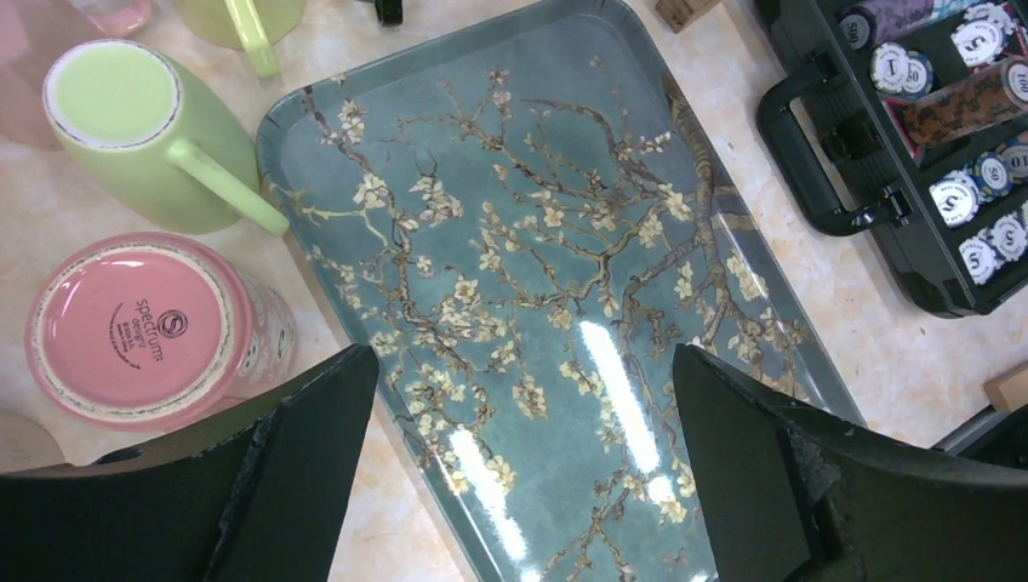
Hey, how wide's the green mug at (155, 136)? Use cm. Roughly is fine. About 7 centimetres.
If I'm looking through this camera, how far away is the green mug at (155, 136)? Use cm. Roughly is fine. About 24 centimetres.
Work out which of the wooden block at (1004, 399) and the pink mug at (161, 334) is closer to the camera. The pink mug.
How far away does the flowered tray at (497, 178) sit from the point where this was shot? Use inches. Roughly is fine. About 15 inches.
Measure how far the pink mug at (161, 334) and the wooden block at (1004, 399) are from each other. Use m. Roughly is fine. About 0.62 metres.
